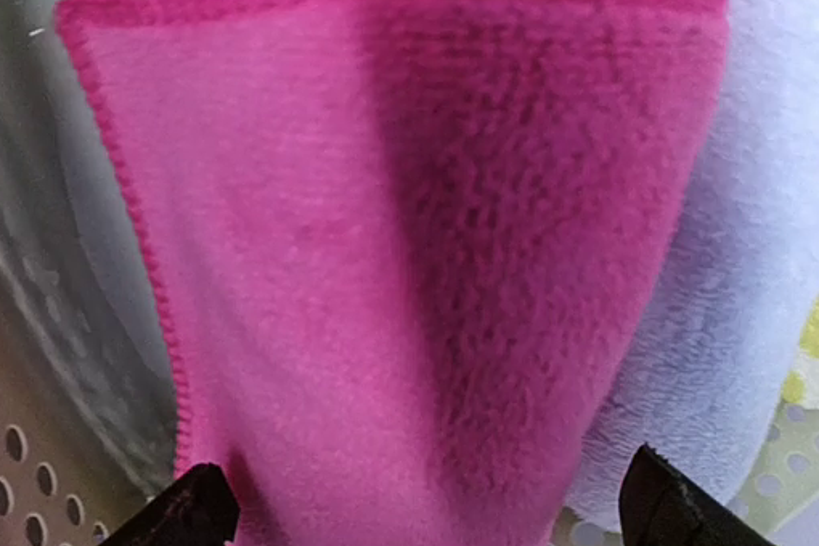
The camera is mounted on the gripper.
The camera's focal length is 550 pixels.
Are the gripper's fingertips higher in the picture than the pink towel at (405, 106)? No
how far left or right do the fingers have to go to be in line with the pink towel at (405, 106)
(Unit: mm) Left by 3 mm
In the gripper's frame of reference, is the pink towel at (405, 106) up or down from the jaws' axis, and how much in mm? Up by 73 mm
